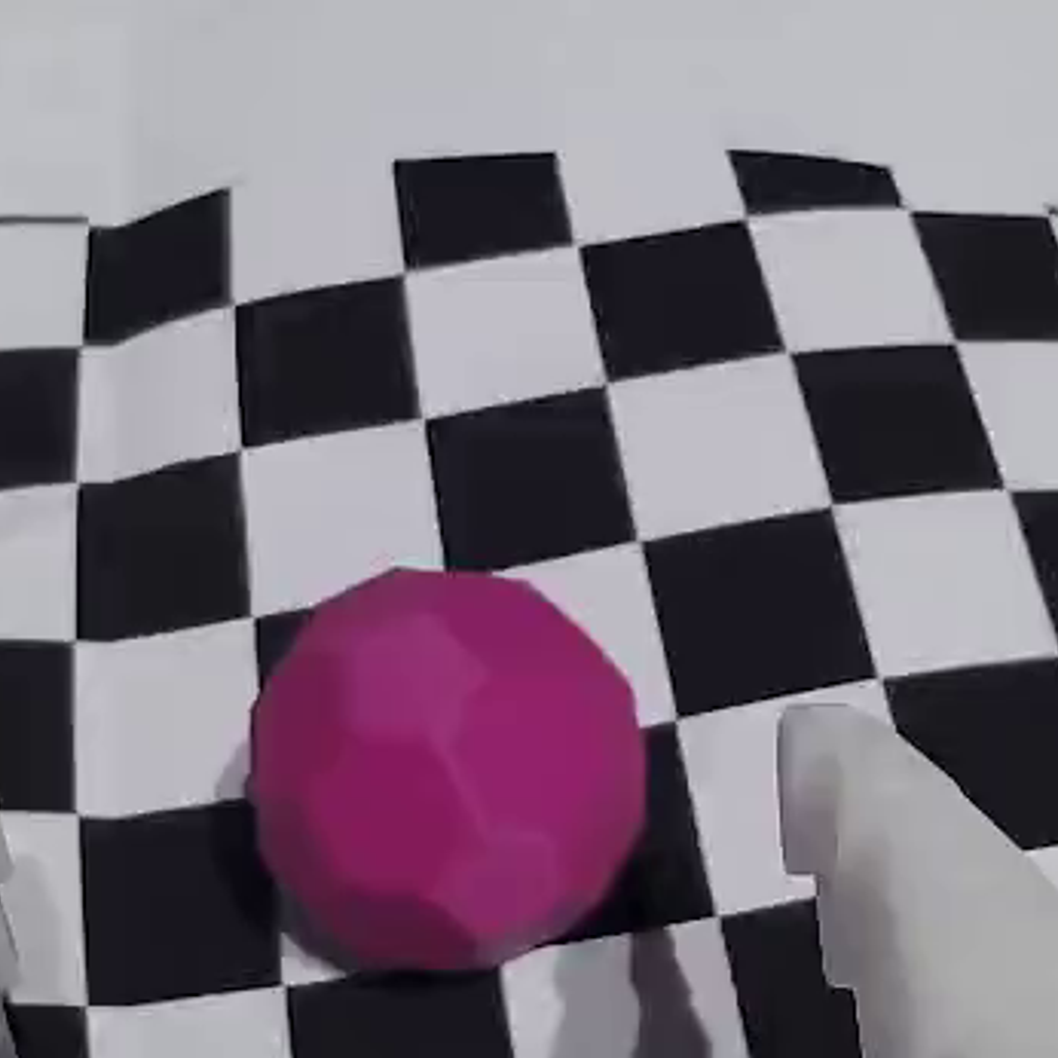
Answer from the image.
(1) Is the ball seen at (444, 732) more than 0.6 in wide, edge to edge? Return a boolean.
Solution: True
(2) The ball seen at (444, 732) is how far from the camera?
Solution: The ball seen at (444, 732) is at a depth of 4.9 in.
